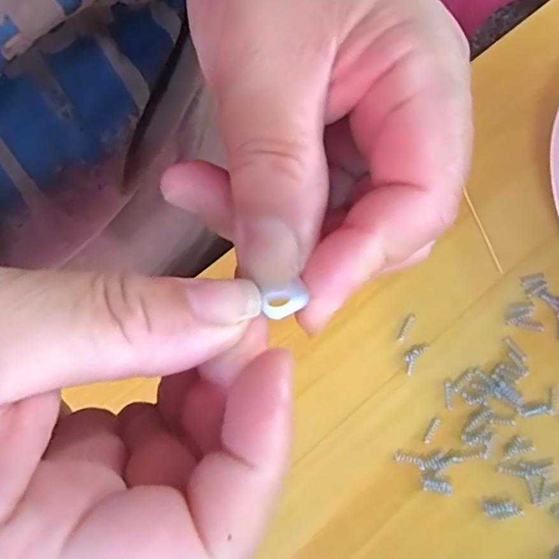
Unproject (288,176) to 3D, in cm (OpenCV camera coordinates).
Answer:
(0.2, -2.3, 11.3)

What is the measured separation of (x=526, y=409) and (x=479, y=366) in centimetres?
2.5

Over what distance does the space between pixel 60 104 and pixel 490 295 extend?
0.197 metres

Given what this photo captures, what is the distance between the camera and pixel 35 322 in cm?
8.9

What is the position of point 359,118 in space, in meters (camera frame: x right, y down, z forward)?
(0.020, -0.040, 0.125)

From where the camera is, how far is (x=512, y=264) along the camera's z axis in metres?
0.231

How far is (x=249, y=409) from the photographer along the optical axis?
9.5 cm

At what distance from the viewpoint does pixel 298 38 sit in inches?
4.46

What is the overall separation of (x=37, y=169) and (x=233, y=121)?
0.104 metres

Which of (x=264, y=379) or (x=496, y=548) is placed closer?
(x=264, y=379)

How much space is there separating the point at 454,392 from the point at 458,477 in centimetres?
3.4

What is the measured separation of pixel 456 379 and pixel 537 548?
0.238 feet

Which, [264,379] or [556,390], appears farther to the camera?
[556,390]

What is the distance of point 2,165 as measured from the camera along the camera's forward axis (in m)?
0.179

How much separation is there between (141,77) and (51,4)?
0.154ft

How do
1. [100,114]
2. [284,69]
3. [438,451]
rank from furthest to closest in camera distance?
[438,451], [100,114], [284,69]

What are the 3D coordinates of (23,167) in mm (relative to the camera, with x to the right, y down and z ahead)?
(-94, -41, 182)

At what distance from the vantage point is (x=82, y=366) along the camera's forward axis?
3.64 inches

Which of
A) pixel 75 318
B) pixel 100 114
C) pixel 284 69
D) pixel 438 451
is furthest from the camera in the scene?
pixel 438 451

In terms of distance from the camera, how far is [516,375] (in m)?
0.217

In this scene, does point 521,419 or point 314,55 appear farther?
point 521,419

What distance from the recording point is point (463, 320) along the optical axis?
0.744 feet

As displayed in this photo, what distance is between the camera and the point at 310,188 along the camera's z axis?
0.115 meters
